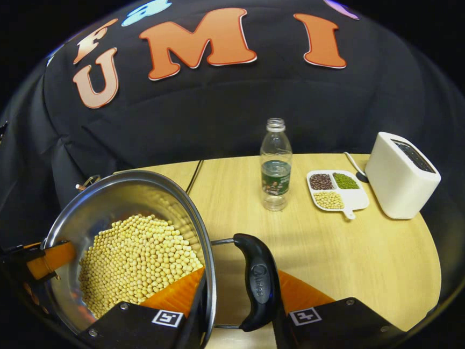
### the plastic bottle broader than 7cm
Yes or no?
no

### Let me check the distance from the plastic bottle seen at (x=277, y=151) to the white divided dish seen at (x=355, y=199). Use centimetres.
Approximately 26.8cm.

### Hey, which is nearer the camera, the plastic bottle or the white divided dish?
The plastic bottle sits closer.

